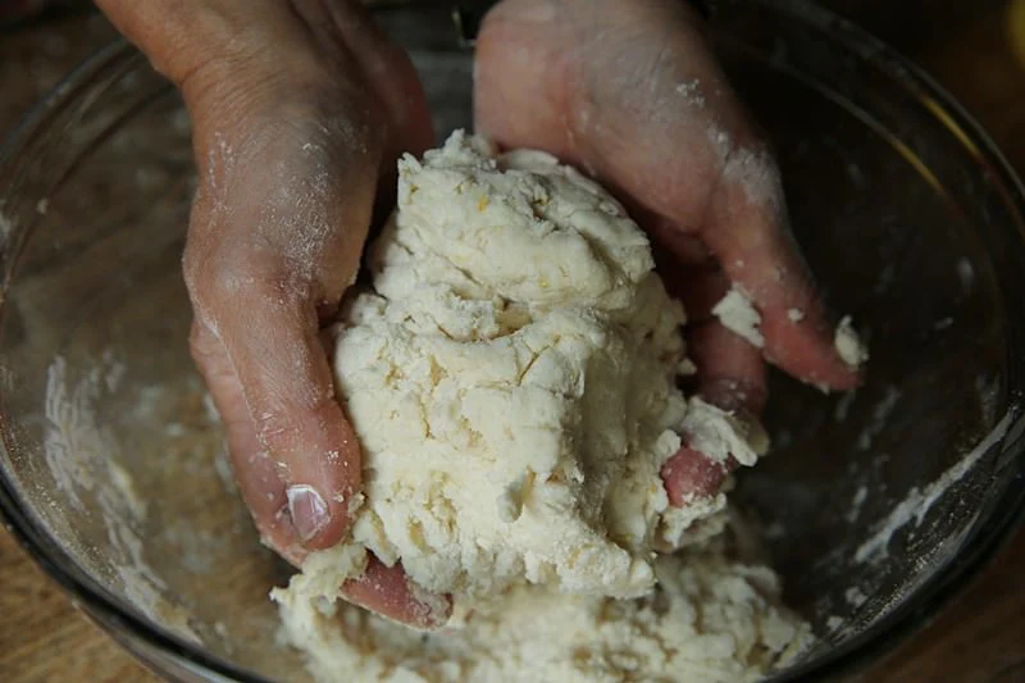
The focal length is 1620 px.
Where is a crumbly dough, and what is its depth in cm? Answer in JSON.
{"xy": [528, 445], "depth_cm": 41.8}
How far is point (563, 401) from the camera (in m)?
0.425
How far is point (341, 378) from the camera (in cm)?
44.7
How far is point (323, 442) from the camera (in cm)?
43.1
